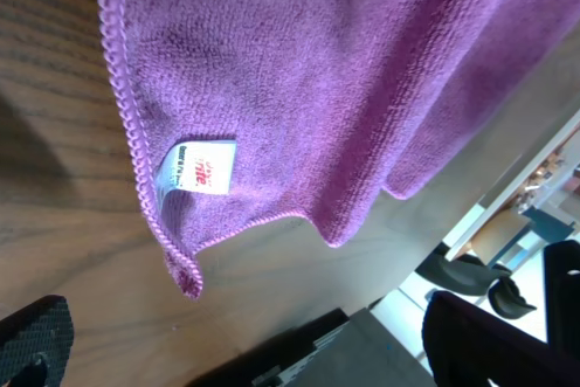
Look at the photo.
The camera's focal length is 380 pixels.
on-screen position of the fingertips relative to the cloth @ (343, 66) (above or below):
below
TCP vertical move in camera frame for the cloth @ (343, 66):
up
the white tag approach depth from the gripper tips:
46 millimeters
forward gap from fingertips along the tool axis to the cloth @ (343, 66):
80 millimeters
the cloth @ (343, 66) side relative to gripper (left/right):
right
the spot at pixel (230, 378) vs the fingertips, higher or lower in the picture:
lower
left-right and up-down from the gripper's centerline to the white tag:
left by 15 millimeters, up by 17 millimeters
